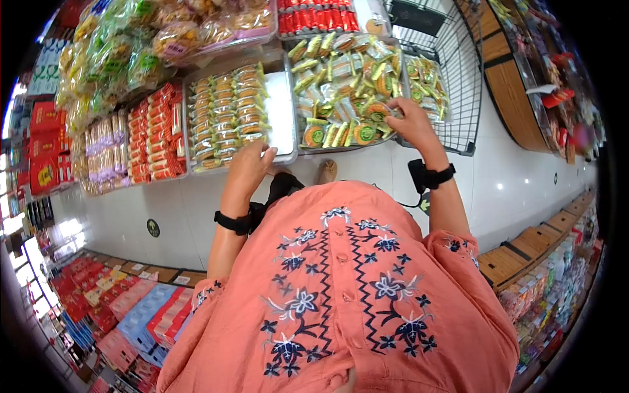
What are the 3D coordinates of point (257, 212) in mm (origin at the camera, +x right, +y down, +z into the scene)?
(-91, 36, 403)

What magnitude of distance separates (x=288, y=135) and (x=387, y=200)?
30.6 centimetres

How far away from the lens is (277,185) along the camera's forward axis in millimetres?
1363

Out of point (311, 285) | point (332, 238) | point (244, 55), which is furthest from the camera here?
point (244, 55)

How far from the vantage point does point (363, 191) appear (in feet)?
1.148

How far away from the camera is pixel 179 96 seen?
43.6 centimetres

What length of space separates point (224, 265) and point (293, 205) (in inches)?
6.83

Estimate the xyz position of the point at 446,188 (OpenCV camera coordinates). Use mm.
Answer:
(260, -12, 297)

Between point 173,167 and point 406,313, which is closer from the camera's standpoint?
point 406,313

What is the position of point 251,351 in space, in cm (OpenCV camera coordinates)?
(-4.3, 13.0, 12.6)

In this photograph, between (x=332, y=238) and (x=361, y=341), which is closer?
(x=361, y=341)

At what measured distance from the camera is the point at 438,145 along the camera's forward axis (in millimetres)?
304

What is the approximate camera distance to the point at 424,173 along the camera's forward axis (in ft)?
1.127

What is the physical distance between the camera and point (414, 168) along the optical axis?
1.211 ft

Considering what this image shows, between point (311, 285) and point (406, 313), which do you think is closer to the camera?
point (406, 313)

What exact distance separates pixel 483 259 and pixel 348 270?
2061mm

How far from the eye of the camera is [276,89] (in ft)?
1.611

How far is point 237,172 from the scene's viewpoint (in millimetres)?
367

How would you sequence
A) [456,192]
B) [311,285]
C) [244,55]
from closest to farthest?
[311,285], [456,192], [244,55]

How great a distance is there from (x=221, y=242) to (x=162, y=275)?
1645 millimetres

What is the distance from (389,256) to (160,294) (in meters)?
1.671

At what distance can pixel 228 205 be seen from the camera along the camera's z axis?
0.355 m

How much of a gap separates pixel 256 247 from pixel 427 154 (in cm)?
32.4
